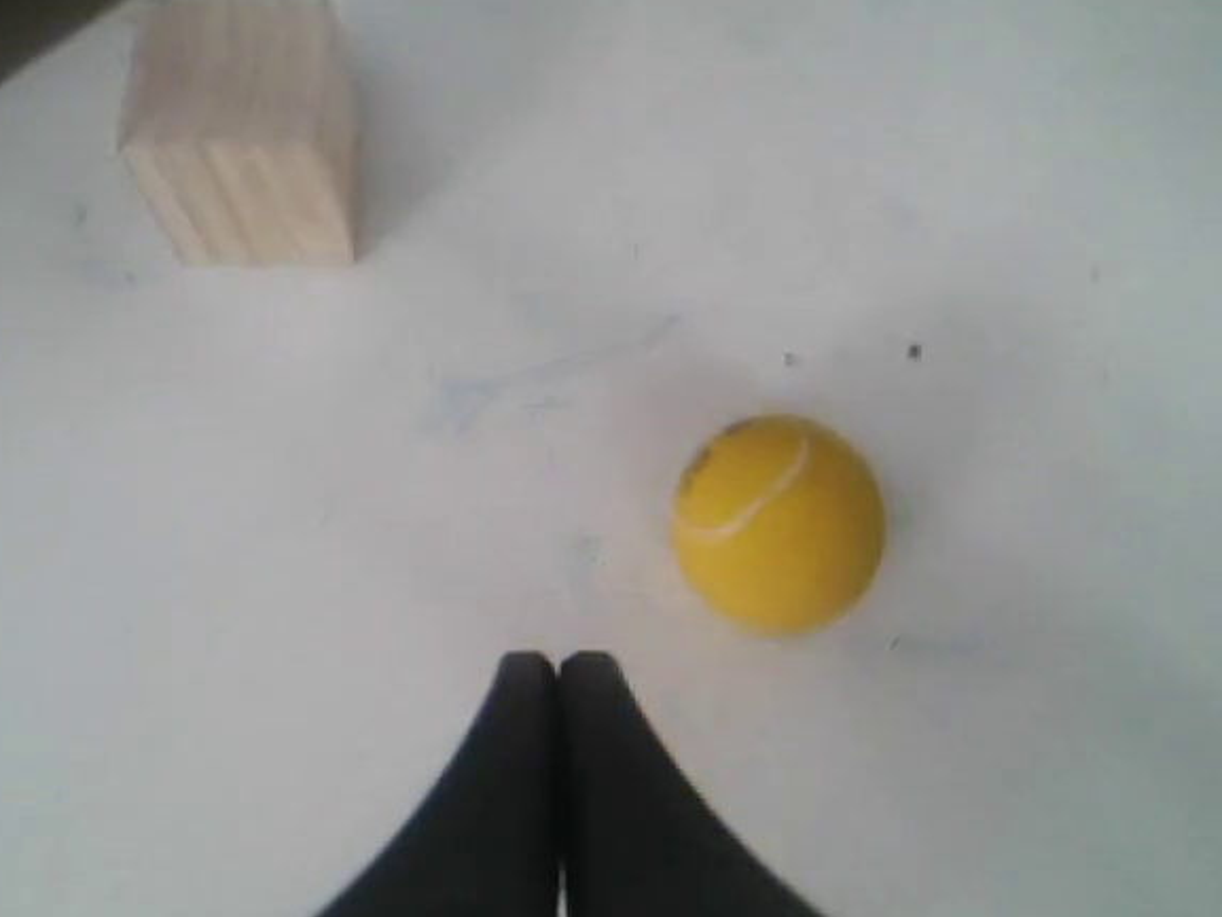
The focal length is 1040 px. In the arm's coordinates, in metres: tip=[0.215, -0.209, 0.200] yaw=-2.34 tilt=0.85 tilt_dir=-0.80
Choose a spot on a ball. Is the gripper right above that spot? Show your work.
Ball: at (778, 526)
Going straight down, the gripper lands at: (525, 889)
Gap right in the image ≈ 0.064 m
Gap up in the image ≈ 0.083 m
Image right, in the arm's axes = (cos(yaw), sin(yaw)) = (cos(-2.34), sin(-2.34)) = (-0.696, -0.718)
Image up, in the arm's axes = (-sin(yaw), cos(yaw)) = (0.718, -0.696)
Move = gap right × image right + gap up × image up = 0.064 × (-0.696, -0.718) + 0.083 × (0.718, -0.696) = (0.015, -0.104) m
New position = tip + move = (0.215, -0.209) + (0.015, -0.104) = (0.230, -0.313) m
Distance to move = √(0.015² + (-0.104)²) = 0.105 m
Lined up (within 0.02 m)? 0.105 ≥ 0.02, so no
